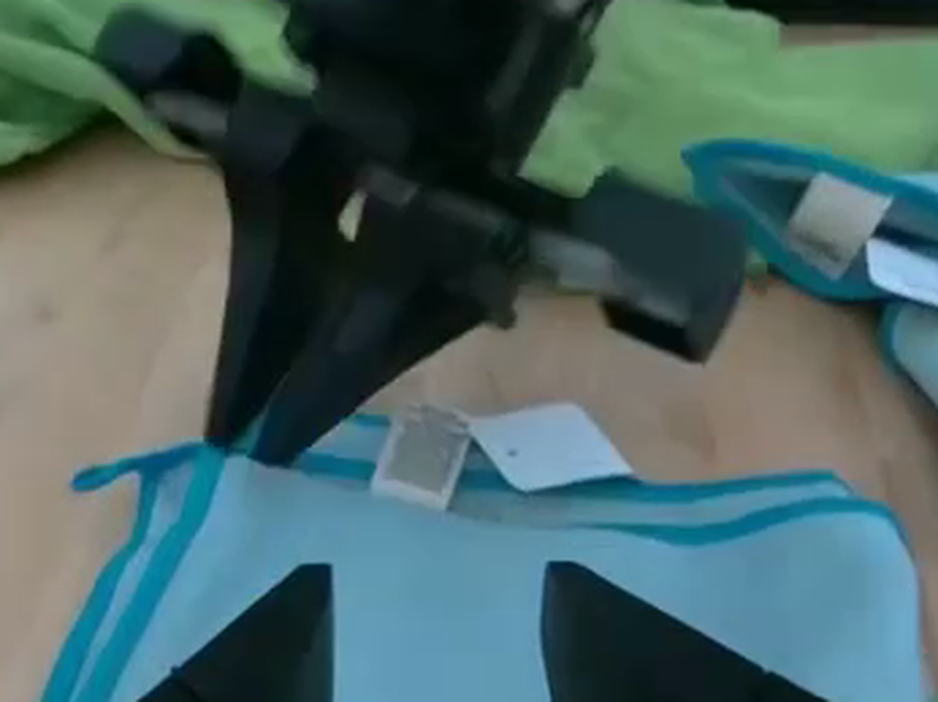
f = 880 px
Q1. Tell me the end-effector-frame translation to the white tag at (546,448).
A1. 4.7 cm right, then 3.6 cm down, then 16.2 cm forward.

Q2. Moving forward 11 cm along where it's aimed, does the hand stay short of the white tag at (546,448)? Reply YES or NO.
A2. YES

